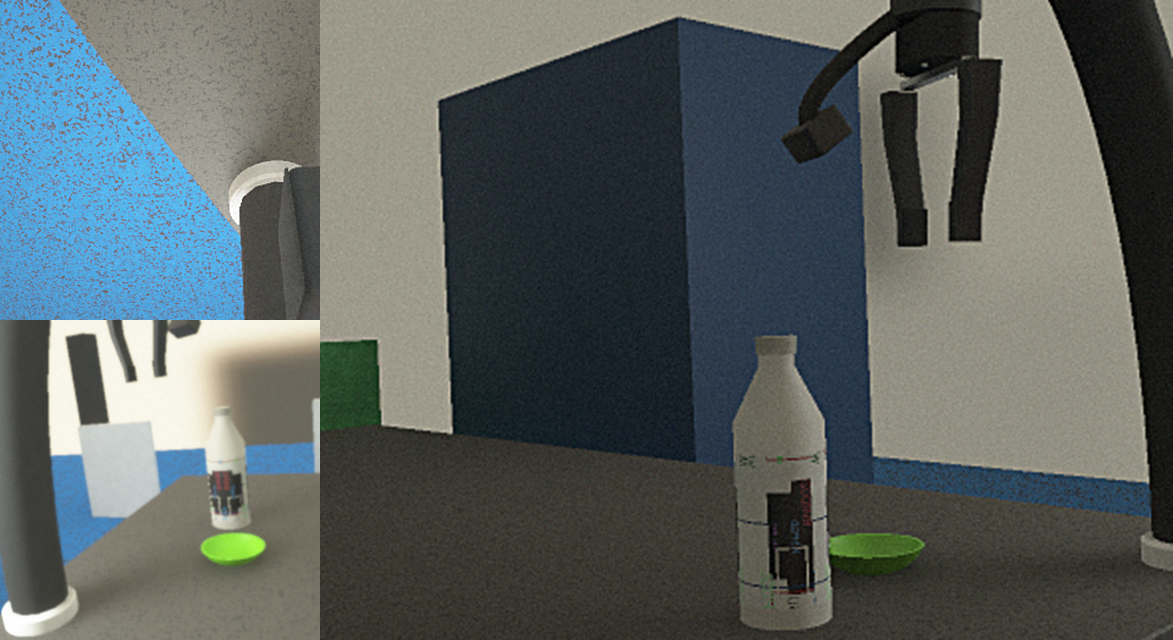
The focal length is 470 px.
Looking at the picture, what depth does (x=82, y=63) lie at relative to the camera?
121.4 cm

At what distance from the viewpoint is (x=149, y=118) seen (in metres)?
0.417

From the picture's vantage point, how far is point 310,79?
37.8 cm

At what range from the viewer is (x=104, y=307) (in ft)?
6.628

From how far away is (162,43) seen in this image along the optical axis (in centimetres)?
36.7
